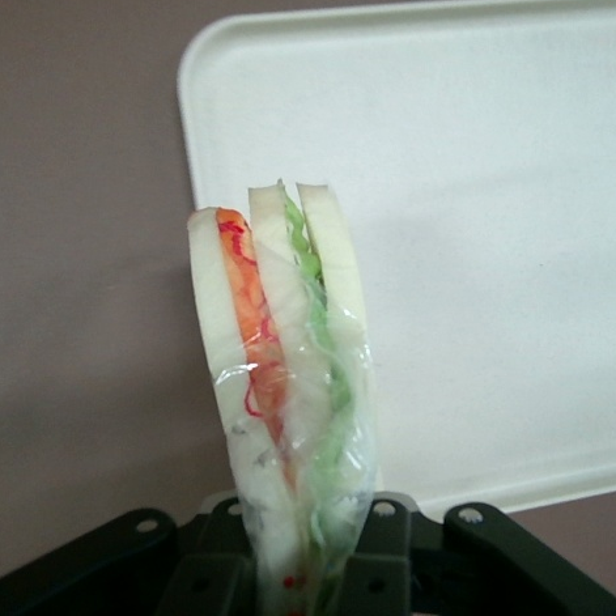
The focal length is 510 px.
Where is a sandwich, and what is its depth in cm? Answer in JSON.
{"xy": [289, 395], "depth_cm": 11.7}
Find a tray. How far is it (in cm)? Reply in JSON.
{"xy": [557, 222], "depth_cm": 27.8}
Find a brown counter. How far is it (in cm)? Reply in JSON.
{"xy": [47, 315], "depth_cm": 24.7}
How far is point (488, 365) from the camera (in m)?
0.276
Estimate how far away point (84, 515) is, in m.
0.254
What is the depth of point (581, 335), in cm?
28.3
